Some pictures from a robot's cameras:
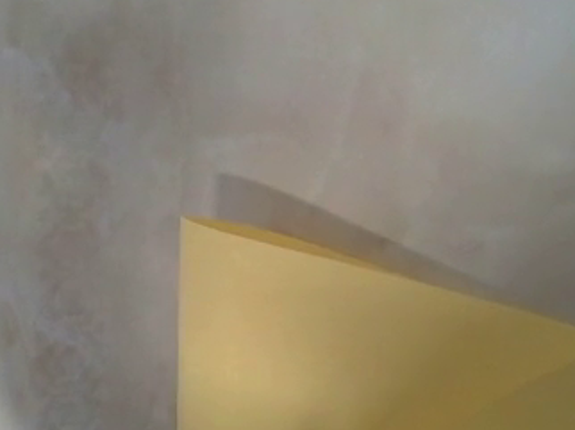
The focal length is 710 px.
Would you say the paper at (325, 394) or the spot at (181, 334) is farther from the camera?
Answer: The spot at (181, 334)
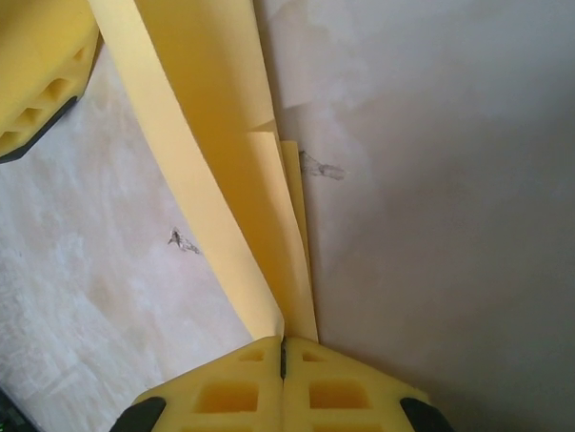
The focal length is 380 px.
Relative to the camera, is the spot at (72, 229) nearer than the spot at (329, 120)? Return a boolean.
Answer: False
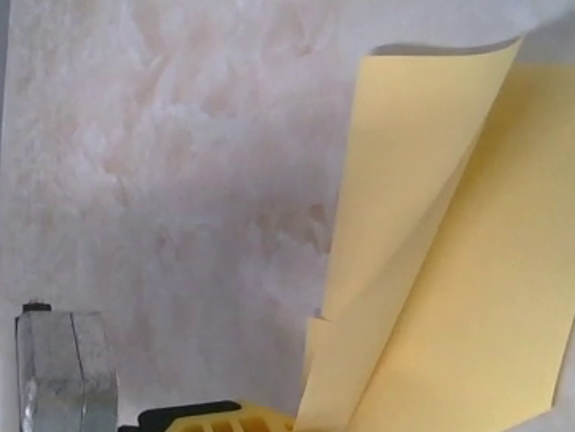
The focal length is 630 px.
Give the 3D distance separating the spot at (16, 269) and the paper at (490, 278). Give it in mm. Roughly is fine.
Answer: 495 mm
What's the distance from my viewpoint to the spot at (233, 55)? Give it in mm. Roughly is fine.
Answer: 311 mm
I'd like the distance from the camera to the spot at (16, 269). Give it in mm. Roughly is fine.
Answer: 573 mm
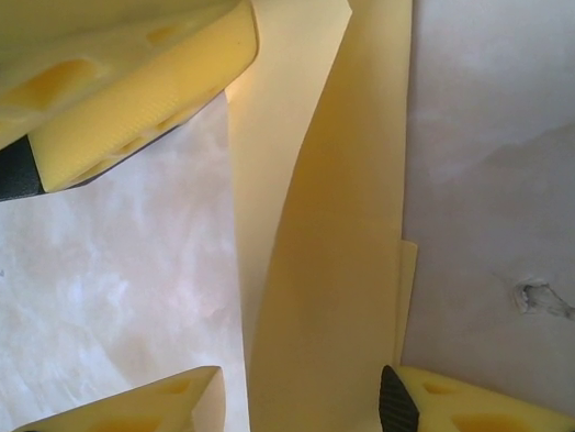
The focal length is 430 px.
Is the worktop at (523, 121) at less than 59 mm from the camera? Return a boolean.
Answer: False
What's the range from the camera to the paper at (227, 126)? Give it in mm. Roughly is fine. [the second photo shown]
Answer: 78 mm
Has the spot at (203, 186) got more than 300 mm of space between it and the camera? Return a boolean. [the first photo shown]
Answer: False
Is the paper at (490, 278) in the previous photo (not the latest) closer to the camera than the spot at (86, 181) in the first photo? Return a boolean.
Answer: False
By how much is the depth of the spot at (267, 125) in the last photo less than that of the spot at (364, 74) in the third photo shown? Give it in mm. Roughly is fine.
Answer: 134 mm
